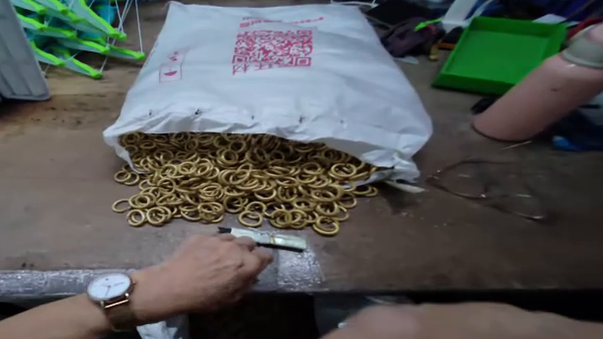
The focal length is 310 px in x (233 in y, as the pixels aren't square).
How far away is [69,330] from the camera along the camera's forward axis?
144 mm

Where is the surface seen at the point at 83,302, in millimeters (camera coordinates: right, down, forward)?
(-141, 121, 161)

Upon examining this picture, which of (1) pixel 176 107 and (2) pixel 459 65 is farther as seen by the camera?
(2) pixel 459 65

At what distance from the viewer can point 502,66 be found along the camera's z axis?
83.0 centimetres

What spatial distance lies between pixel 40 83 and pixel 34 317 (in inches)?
23.38

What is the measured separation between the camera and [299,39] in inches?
26.70

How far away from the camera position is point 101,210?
1.165 ft

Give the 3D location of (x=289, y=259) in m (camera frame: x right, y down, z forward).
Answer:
(-0.012, 0.141, 0.381)

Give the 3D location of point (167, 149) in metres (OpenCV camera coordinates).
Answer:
(-0.195, -0.048, 0.450)

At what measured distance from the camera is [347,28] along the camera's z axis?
899 millimetres

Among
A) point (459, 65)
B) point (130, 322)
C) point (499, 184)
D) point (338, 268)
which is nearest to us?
point (130, 322)

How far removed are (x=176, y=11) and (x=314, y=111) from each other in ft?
2.33

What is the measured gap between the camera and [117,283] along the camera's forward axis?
179mm

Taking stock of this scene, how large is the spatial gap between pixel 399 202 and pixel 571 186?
0.795 feet

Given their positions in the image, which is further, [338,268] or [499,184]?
[499,184]

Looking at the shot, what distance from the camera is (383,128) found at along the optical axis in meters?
0.52

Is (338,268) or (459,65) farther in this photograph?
(459,65)

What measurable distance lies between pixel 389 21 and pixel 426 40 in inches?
6.52

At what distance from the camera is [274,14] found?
0.93m

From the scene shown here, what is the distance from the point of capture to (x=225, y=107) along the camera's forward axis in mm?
421

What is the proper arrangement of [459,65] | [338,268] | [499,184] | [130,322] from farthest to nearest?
[459,65]
[499,184]
[338,268]
[130,322]

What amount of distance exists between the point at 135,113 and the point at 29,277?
1.042 ft

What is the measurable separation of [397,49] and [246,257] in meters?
0.76
